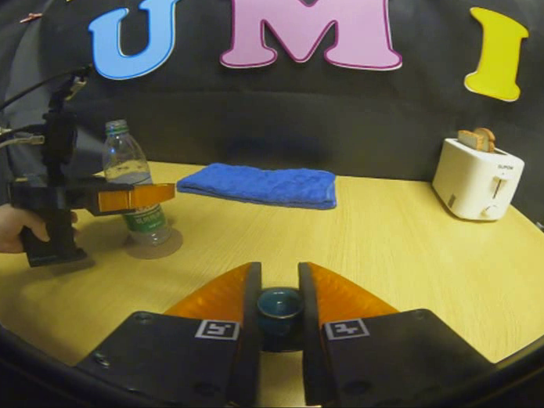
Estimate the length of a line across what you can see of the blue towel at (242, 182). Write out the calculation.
True size ≈ 34.8 cm
Opposite edges: (181, 178), (333, 190)
Size in pixels = √((333 − 181)² + (190 − 178)²) = 152 px
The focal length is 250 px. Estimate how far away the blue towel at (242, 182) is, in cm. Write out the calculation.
Depth = focal length × true size / size in pixels = 250 × 34.8 / 152 = 57.2 cm
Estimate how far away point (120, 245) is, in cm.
33.3
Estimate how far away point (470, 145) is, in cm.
40.3
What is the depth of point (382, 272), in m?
0.295
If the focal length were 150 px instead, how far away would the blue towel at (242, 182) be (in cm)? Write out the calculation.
Depth = focal length × true size / size in pixels = 150 × 34.8 / 152 = 34.3 cm
